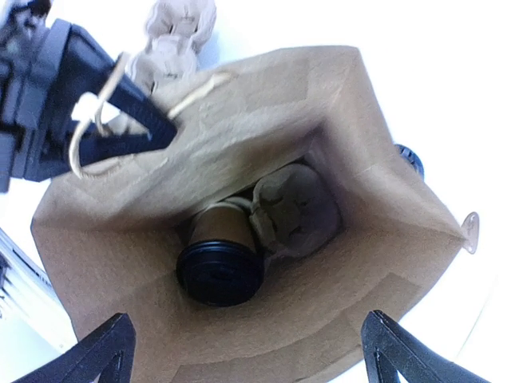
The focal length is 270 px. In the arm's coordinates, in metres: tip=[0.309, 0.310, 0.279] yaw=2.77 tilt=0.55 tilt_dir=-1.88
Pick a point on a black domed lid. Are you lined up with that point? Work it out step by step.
Black domed lid: at (220, 273)
Spot straight below the gripper: (254, 260)
Gap right in the picture ≈ -0.032 m
Gap up in the picture ≈ -0.011 m
Picture right, in the arm's axes = (cos(yaw), sin(yaw)) = (cos(2.77), sin(2.77)) = (-0.932, 0.363)
Picture up, in the arm's axes = (-sin(yaw), cos(yaw)) = (-0.363, -0.932)
Move = gap right × picture right + gap up × picture up = -0.032 × (-0.932, 0.363) + (-0.011) × (-0.363, -0.932) = (0.034, -0.001) m
Goal = tip + move = (0.309, 0.310) + (0.034, -0.001) = (0.343, 0.309) m
Length of the move = √(0.034² + (-0.001)²) = 0.034 m
Lined up (within 0.02 m)? 0.034 ≥ 0.02, so no
